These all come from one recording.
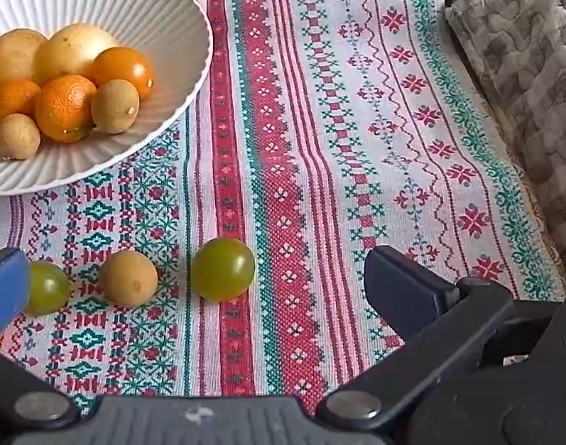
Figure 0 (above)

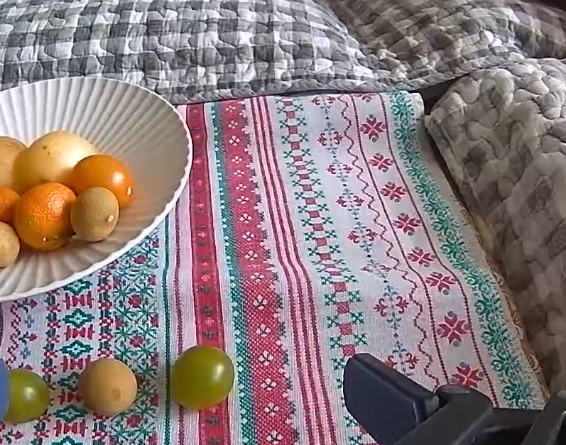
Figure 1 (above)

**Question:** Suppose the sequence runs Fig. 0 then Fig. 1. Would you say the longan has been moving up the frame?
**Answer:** No

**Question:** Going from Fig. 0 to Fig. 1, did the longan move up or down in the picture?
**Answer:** Down

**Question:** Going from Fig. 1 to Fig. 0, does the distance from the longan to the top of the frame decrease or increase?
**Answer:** Decrease

